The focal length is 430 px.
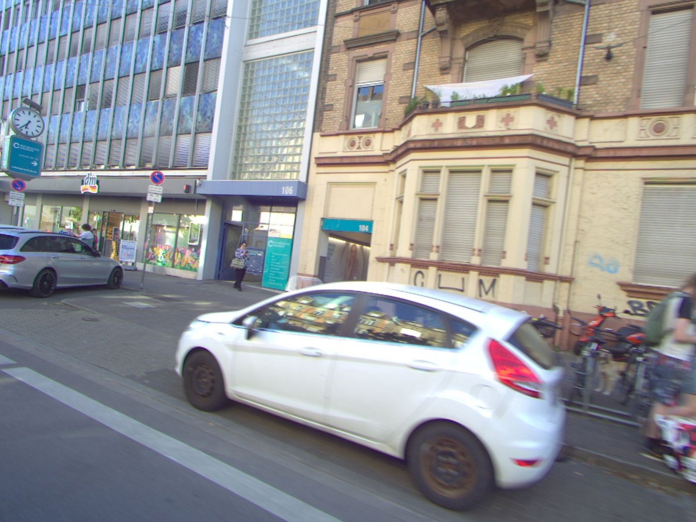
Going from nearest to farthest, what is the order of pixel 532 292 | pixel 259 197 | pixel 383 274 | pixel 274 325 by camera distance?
pixel 274 325 → pixel 532 292 → pixel 383 274 → pixel 259 197

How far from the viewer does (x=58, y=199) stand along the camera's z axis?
79.7 ft

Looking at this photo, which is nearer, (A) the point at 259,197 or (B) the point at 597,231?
(B) the point at 597,231

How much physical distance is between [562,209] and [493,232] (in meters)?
1.62

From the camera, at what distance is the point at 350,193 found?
13847mm

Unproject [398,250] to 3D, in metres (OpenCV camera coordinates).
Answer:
(1.38, -0.27, 11.67)

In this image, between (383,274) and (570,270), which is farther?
(383,274)

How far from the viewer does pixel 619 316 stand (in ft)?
32.4

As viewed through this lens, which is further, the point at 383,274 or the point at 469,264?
the point at 383,274

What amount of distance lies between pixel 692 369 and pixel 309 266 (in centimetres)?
1119

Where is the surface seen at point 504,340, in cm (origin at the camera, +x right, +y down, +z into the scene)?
(111, 54, 305)

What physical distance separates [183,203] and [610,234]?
16.1 m

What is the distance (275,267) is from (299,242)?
1.83 metres

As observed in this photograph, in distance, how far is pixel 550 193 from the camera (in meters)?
10.4

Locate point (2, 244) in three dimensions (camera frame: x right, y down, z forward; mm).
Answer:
(-7256, -340, 8946)

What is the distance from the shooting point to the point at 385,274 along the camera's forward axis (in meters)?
12.5

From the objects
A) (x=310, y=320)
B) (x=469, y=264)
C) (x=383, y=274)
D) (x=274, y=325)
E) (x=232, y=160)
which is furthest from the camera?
(x=232, y=160)

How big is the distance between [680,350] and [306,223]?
11.7 metres

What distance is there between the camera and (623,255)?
9.93 meters

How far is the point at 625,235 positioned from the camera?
9937mm

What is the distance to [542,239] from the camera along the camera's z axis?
10.4 m

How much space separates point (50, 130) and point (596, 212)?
27.2m

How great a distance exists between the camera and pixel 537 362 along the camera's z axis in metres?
3.01
